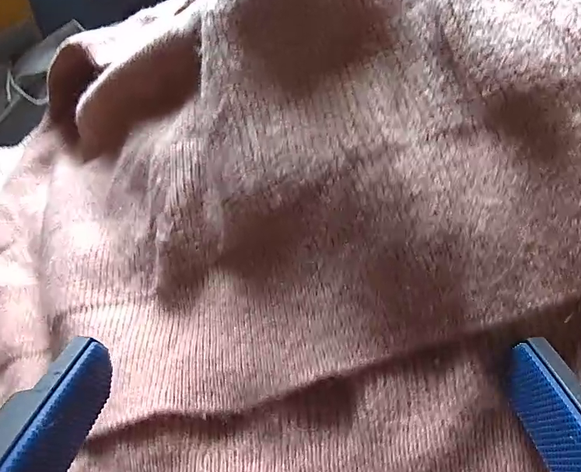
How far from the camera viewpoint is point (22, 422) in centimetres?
7.7

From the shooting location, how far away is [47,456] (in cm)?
7.9

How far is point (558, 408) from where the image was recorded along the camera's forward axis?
0.085 metres

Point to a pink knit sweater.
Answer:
[386, 135]

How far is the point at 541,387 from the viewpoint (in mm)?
94

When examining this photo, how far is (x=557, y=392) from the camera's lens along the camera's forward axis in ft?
0.284
